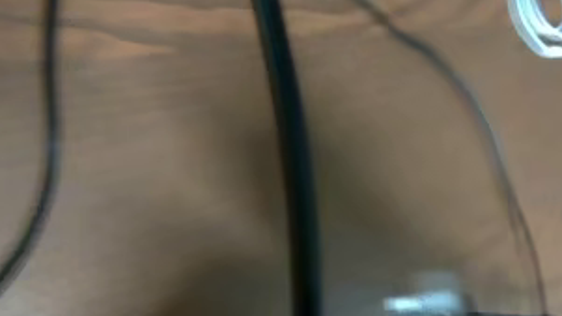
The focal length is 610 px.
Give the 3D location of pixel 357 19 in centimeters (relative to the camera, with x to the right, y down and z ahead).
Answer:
(4.8, -8.7, 38.4)

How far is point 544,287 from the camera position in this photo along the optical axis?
50.8 centimetres

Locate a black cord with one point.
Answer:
[273, 55]

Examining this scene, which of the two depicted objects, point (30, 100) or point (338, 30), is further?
point (338, 30)

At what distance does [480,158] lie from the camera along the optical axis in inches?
18.12

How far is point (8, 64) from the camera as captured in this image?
0.810 ft

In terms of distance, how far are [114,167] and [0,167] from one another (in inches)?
1.93

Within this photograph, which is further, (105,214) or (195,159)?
(195,159)

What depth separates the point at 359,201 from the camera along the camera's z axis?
37.3 centimetres

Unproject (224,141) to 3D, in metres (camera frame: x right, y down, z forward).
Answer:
(-0.029, -0.009, 0.313)

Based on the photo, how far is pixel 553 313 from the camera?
0.515 m

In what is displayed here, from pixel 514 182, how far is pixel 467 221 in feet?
0.234

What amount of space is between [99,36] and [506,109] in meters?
0.339

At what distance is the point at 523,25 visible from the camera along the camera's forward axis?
0.514 m

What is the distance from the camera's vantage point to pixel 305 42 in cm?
35.4

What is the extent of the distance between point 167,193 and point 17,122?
0.246 feet

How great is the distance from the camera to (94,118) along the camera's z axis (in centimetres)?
26.9

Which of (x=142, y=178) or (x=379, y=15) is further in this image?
(x=379, y=15)
